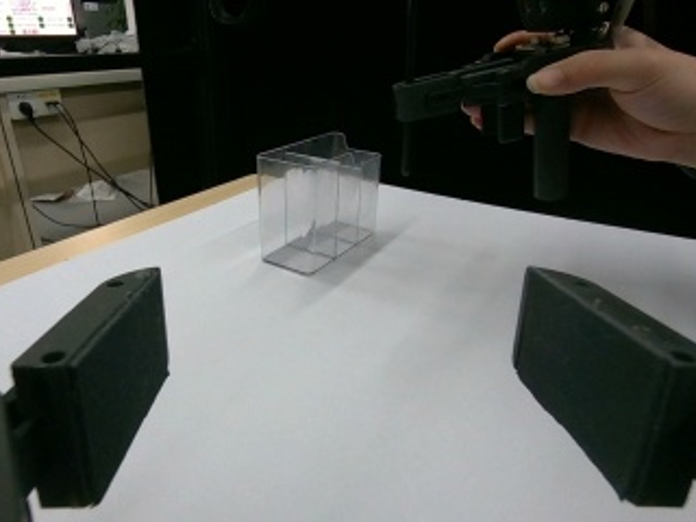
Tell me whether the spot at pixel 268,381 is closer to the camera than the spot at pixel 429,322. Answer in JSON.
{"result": true}
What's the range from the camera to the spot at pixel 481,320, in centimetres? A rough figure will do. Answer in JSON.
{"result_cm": 38}
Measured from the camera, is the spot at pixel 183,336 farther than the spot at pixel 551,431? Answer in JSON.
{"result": true}
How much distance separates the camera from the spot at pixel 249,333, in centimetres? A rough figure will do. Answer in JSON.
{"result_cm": 34}
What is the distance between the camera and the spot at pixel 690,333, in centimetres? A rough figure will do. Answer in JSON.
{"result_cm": 38}
